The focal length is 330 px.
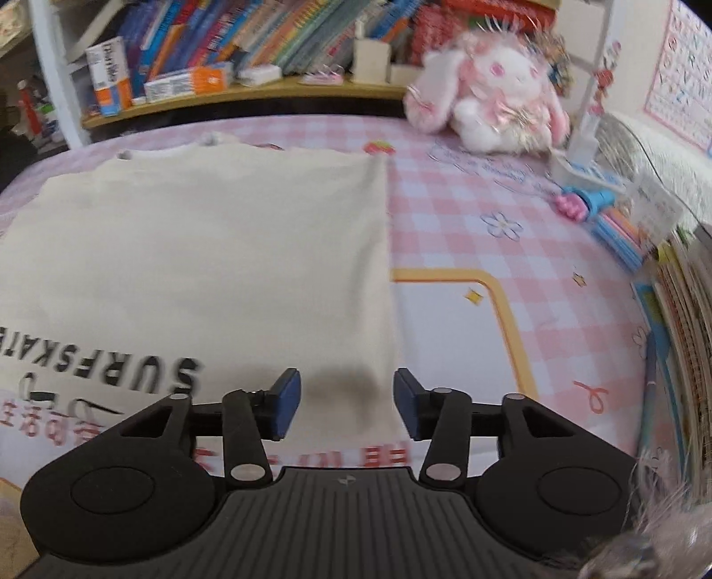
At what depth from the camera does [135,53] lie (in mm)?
378

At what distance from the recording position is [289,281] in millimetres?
228

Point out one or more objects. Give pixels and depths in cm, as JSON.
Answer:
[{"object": "black lettering", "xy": [111, 374], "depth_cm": 18.0}, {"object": "plush rabbit", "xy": [490, 103], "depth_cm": 33.1}]

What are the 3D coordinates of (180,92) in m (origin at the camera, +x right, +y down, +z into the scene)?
(-0.264, -0.328, 0.415)

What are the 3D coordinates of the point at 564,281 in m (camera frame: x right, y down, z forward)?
(0.196, -0.012, 0.249)

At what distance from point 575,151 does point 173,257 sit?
0.477m

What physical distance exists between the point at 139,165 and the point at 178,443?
392 millimetres

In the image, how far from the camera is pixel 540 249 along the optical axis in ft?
0.893

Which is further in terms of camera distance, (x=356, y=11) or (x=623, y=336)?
(x=356, y=11)

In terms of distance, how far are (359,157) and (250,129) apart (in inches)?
7.10

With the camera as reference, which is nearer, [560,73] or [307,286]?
[307,286]

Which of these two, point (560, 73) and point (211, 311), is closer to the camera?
point (211, 311)

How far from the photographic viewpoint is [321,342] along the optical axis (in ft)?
0.649

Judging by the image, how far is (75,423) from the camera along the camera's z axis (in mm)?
156

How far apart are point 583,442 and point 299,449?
141 millimetres

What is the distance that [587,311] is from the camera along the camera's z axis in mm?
230

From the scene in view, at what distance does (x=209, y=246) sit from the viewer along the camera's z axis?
0.253m

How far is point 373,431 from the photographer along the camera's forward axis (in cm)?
17.3
